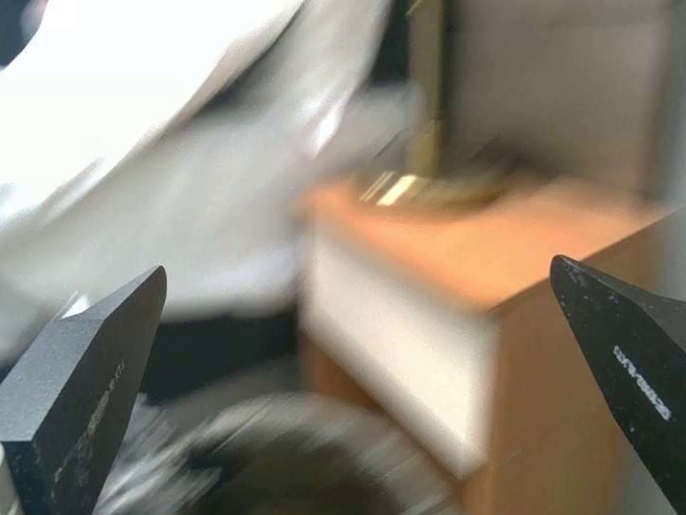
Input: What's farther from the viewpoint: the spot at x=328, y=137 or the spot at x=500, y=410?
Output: the spot at x=328, y=137
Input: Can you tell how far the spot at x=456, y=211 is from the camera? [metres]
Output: approximately 0.620m
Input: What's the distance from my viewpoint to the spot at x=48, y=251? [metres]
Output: approximately 0.588m
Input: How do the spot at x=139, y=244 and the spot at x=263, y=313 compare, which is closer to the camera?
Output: the spot at x=139, y=244
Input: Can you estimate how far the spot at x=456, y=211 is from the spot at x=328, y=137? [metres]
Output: approximately 0.223m
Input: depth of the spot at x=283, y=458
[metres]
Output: approximately 0.330m
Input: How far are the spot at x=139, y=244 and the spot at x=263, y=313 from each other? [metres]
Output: approximately 0.211m
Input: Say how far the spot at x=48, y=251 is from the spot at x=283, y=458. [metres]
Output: approximately 0.446m
